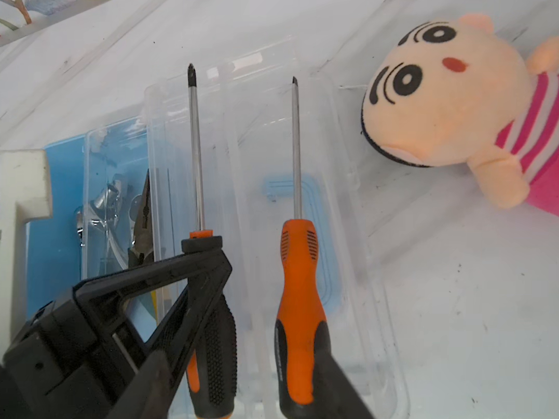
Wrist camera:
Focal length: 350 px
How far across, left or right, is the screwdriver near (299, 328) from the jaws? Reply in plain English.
Approximately 4 centimeters right.

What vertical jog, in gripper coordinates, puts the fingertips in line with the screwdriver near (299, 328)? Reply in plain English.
Shift 6 centimeters down.

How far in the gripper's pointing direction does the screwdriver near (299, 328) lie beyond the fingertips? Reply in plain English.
Approx. 7 centimeters.

